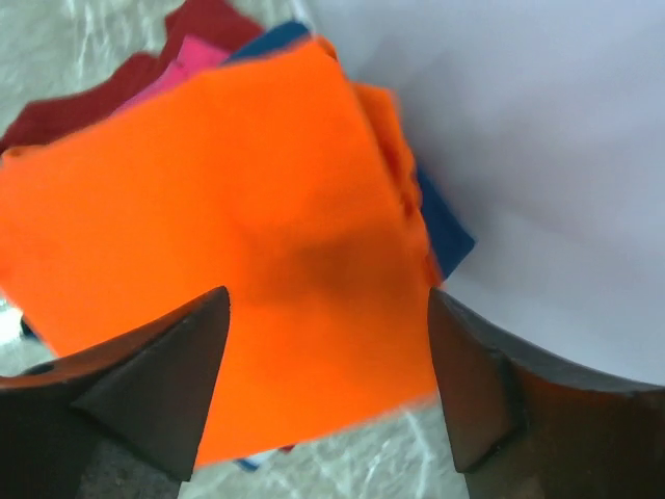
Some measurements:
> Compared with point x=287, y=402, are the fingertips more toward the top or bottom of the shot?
top
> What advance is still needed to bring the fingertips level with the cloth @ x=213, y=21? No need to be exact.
approx. 263 mm
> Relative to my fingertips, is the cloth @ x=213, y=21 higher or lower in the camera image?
higher
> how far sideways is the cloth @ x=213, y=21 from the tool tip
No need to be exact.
left 98 mm
